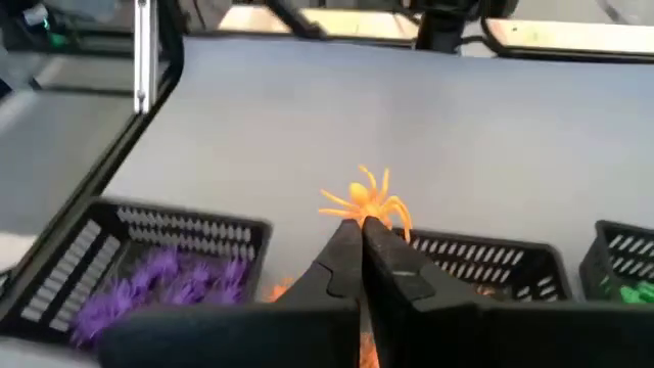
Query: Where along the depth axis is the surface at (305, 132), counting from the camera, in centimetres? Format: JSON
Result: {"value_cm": 38.8}
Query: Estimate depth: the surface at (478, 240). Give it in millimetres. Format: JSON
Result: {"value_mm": 248}
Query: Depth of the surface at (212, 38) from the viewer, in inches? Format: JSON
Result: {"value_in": 20.5}
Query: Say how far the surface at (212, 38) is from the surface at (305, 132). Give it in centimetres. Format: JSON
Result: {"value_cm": 26.6}
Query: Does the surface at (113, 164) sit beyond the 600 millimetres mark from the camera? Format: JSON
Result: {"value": false}
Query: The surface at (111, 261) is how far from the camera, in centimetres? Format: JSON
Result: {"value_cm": 28.4}
